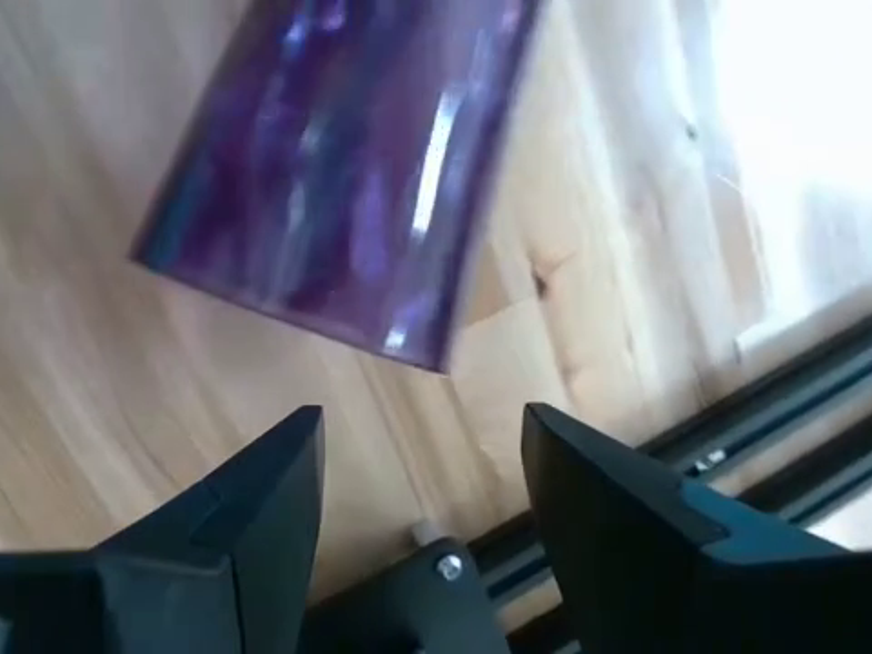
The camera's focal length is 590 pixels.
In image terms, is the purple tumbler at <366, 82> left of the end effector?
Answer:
Yes
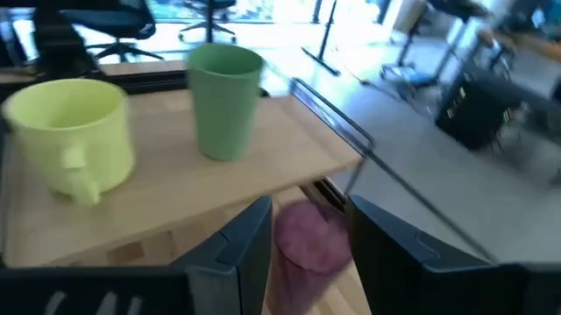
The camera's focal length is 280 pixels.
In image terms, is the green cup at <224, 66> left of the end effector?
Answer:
Yes
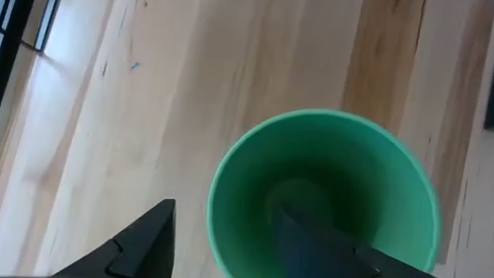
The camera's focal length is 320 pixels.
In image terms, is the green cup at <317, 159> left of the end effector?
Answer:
No
